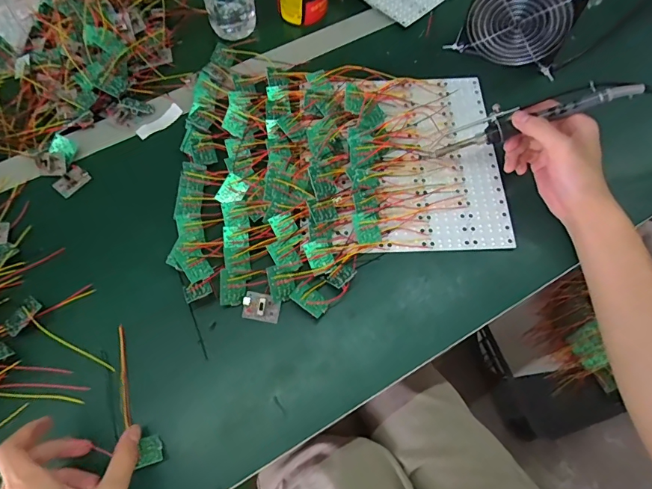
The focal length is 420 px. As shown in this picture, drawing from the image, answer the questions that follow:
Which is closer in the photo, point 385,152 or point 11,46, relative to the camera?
point 385,152

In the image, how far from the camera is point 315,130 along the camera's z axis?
0.482 metres

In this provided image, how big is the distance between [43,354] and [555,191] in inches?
20.93

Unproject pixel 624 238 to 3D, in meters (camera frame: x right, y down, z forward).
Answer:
(0.285, -0.005, 0.402)

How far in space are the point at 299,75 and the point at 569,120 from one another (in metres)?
0.318

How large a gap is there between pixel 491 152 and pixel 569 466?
0.920m

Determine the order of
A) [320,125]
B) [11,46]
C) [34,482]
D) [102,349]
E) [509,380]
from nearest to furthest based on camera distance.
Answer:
1. [34,482]
2. [102,349]
3. [320,125]
4. [11,46]
5. [509,380]

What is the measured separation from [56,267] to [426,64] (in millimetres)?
511

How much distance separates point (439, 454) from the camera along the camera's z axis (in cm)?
47.2

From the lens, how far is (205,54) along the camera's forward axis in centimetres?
57.7

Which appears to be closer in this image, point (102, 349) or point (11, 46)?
point (102, 349)

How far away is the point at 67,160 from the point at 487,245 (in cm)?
47.9

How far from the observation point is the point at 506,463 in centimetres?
50.9

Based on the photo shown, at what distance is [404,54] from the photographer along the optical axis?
56.5 cm

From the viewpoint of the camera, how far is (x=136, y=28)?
56.8 centimetres

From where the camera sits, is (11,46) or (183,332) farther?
(11,46)

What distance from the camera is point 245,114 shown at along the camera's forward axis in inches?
19.40

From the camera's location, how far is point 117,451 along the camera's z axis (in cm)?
34.1

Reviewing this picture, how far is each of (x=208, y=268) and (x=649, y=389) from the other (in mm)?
420

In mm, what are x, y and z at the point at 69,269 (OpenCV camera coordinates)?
(-268, 26, 439)

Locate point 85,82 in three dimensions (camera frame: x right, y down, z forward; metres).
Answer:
(-0.294, -0.198, 0.516)

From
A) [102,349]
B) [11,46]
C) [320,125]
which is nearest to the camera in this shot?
[102,349]

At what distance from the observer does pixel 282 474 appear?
1.714 feet
